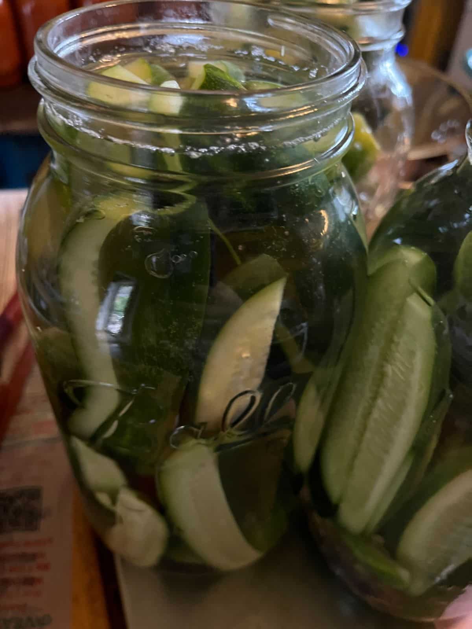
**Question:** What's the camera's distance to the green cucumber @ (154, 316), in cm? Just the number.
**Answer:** 27.1

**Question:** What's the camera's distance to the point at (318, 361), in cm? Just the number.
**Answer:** 29.6

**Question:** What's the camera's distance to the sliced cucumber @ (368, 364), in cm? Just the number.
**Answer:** 29.5

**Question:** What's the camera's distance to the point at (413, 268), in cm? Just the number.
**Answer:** 27.5

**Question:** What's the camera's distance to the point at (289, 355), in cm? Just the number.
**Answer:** 28.8

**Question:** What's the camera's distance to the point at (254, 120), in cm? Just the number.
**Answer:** 24.8

